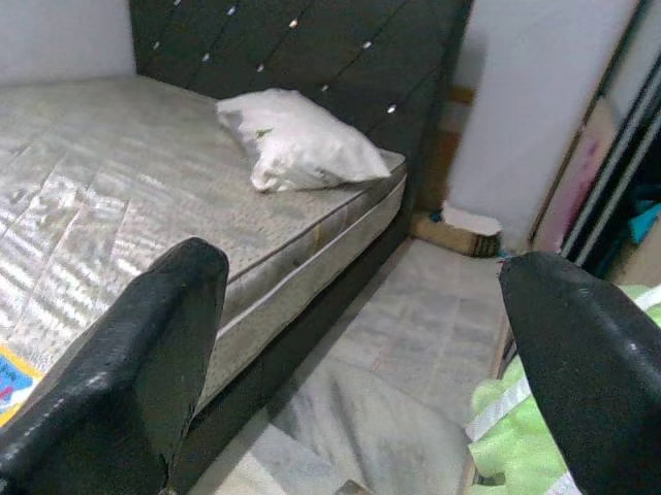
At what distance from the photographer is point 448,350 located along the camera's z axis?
1260 millimetres

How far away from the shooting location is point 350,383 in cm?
109.9

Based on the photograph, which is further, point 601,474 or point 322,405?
point 322,405

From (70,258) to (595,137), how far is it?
1284 millimetres

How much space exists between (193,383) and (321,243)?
2.945 feet

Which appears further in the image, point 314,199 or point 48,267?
point 314,199

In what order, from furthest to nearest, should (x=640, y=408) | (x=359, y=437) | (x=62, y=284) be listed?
(x=359, y=437) > (x=62, y=284) > (x=640, y=408)

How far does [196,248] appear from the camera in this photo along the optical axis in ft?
0.304

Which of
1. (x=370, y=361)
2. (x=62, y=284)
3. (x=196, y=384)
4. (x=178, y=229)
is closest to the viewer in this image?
(x=196, y=384)

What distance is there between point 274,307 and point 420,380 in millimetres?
521

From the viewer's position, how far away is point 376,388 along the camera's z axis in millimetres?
1098

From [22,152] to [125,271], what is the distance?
0.622 metres

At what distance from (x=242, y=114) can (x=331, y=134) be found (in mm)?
327

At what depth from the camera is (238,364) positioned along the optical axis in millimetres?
819

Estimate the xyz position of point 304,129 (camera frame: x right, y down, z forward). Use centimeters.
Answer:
(-6.7, -29.8, 110.4)

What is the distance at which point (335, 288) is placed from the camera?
45.43 inches

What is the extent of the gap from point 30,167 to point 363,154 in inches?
32.05

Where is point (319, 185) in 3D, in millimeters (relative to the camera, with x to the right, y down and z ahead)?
(-26, -152, 1112)

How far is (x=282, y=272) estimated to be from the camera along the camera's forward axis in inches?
33.46

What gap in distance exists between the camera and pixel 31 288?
66.2 cm

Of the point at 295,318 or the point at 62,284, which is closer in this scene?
the point at 62,284

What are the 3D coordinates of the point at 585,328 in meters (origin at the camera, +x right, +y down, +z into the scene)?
(0.044, 0.015, 0.072)

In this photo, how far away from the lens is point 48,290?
2.174 feet
